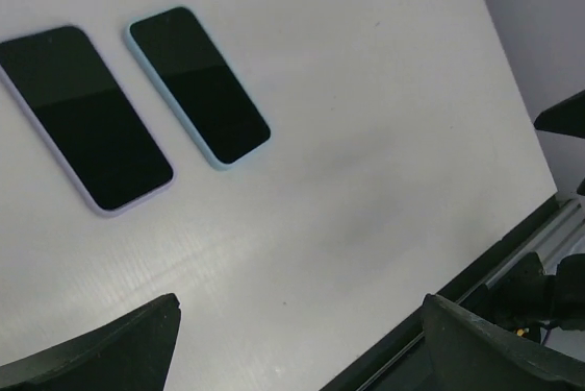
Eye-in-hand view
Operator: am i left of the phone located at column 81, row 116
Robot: Nope.
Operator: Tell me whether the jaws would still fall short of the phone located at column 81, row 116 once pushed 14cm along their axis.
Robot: Yep.
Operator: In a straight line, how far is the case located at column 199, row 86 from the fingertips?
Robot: 30.3cm.
